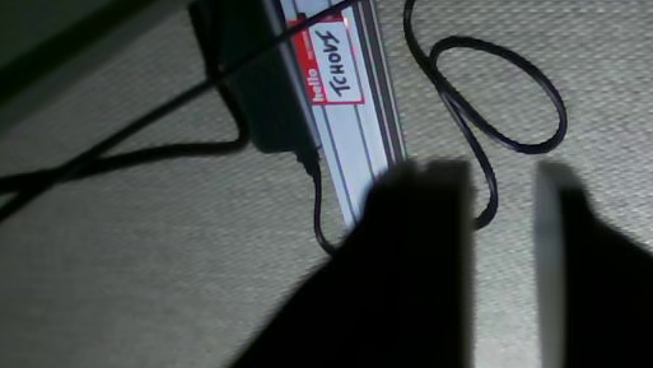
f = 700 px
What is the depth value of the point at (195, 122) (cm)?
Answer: ~79.6 cm
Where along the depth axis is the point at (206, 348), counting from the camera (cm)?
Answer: ~99.3 cm
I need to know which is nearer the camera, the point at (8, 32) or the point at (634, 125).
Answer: the point at (8, 32)
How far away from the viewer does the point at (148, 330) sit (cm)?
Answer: ~100.7 cm
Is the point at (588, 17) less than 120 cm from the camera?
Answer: yes
